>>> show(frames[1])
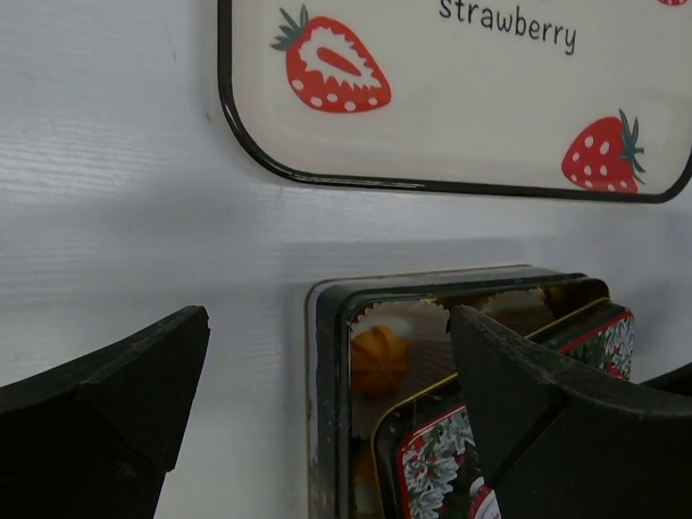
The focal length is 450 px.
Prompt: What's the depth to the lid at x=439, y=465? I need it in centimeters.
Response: 19.2 centimetres.

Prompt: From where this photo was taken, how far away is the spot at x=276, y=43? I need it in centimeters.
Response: 21.6 centimetres.

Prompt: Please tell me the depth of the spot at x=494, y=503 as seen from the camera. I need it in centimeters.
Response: 10.6 centimetres.

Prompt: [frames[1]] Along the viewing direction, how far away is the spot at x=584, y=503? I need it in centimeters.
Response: 6.9 centimetres.

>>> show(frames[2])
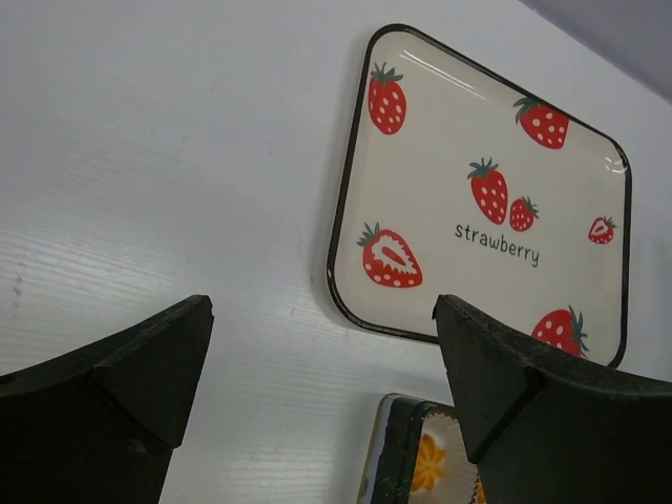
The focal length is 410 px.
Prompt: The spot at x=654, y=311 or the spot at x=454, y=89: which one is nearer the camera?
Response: The spot at x=454, y=89.

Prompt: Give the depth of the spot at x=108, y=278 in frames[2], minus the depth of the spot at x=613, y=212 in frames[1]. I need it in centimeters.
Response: -7.6 centimetres.

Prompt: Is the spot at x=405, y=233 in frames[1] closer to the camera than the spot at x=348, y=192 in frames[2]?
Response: Yes.

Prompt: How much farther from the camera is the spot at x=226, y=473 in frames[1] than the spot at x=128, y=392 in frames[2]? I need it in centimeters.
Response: 14.4 centimetres.

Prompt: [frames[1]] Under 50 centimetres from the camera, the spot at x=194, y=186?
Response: Yes.

